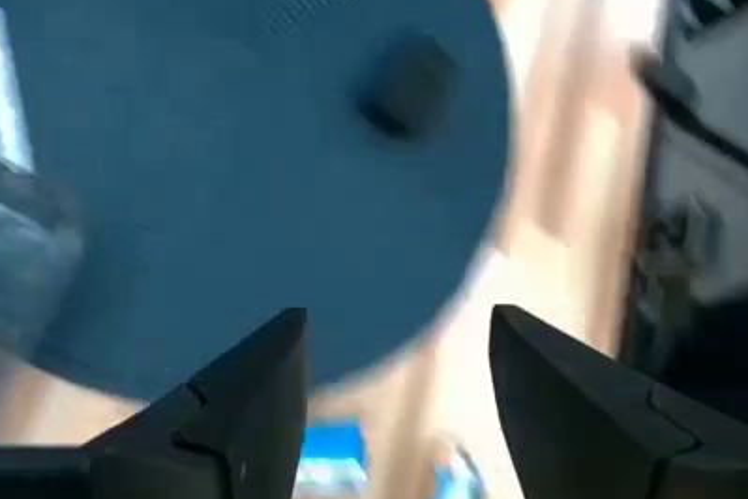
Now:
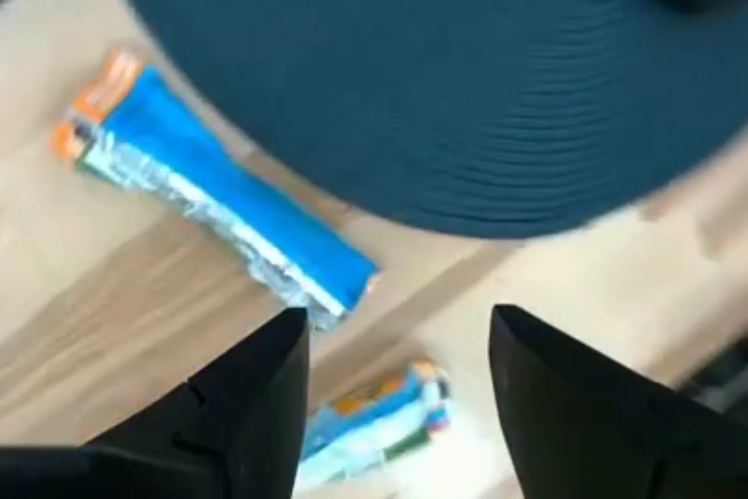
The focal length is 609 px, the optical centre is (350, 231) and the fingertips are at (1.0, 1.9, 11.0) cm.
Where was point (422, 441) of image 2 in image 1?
out of view
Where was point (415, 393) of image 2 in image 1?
[448, 477]
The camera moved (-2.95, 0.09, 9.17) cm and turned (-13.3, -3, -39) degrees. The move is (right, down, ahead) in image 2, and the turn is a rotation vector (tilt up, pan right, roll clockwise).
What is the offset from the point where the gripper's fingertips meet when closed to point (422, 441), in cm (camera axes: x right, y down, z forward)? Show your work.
Match in image 1: out of view, so can't triangulate
Estimated depth ≈ 26.9 cm
Right of the camera = (x - centre x) × depth / focal length = (422 - 350) × 26.9 / 609 = 3.2 cm
Down from the camera = (y - centre y) × depth / focal length = (441 - 231) × 26.9 / 609 = 9.3 cm
From the fingertips = (right, down, depth) - fingertips = (3.2, 9.3, 26.9) - (1.0, 1.9, 11.0) = (2.2, 7.4, 15.9) cm
Between the fingers? no
